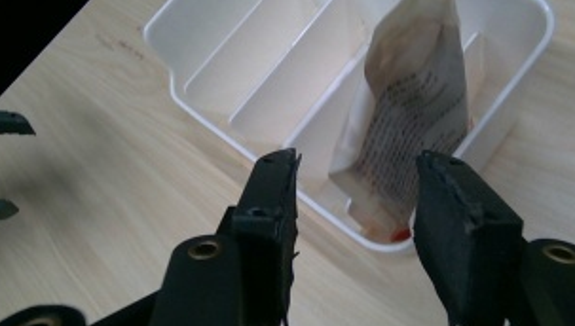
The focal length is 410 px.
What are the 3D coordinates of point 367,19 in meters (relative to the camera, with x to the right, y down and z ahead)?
(0.059, -0.106, 0.297)

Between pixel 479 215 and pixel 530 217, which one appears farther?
pixel 530 217

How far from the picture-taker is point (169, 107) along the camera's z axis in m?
0.388

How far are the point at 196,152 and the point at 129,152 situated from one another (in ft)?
0.243

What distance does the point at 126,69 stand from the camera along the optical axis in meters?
0.437

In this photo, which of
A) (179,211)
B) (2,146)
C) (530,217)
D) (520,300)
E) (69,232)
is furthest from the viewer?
(2,146)

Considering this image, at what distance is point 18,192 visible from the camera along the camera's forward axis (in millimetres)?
427

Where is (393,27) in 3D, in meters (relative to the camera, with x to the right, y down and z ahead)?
(0.035, -0.044, 0.130)

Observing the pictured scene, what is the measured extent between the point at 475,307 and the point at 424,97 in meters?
0.104

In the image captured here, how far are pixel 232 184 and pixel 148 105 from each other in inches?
5.41

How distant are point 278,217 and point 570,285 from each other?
0.047m

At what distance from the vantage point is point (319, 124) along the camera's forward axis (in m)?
0.251

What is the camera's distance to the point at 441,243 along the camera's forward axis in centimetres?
8.3

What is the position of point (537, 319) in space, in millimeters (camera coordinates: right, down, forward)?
(37, 23, 59)

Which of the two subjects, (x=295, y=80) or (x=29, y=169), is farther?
(x=29, y=169)

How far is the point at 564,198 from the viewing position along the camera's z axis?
0.747 ft

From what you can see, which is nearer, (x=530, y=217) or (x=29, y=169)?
(x=530, y=217)

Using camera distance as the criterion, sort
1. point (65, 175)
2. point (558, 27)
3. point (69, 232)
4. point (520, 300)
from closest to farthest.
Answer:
point (520, 300), point (558, 27), point (69, 232), point (65, 175)

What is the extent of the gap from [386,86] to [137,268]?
265 millimetres

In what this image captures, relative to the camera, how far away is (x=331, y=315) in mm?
257

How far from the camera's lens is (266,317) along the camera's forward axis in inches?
3.05

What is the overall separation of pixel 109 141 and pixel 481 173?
12.92 inches

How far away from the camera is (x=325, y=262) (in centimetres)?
27.1
